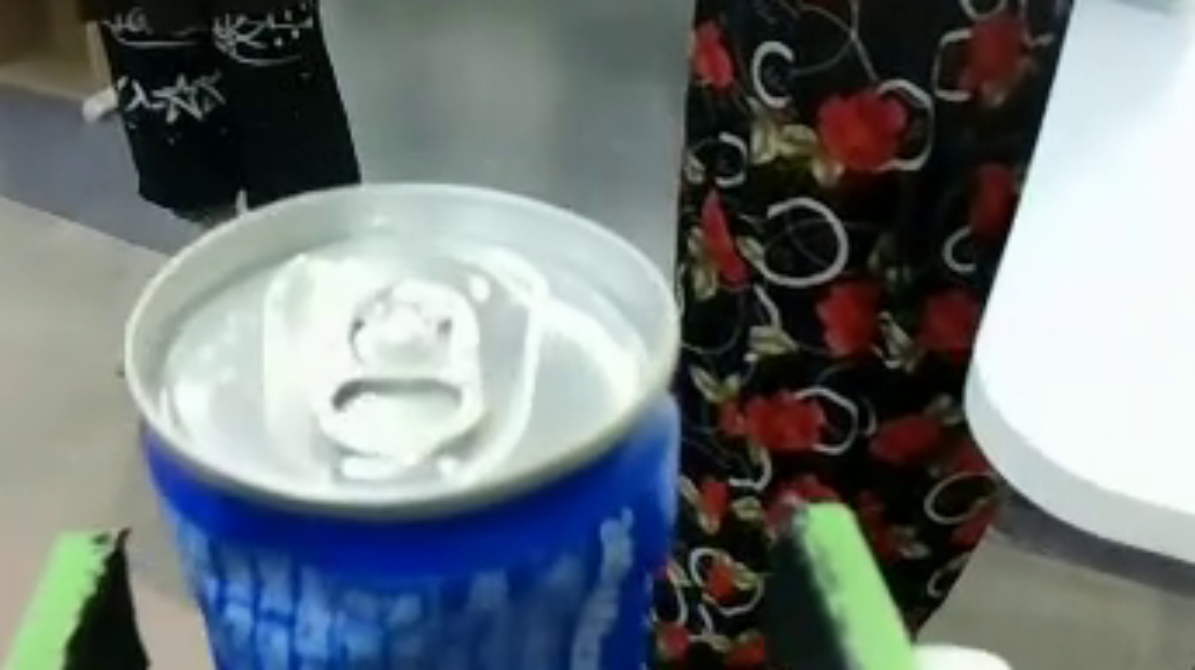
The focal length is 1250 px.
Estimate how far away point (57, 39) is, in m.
2.594
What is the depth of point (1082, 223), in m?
0.359
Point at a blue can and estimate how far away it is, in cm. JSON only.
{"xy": [415, 616], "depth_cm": 10.0}
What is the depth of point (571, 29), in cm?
282.9
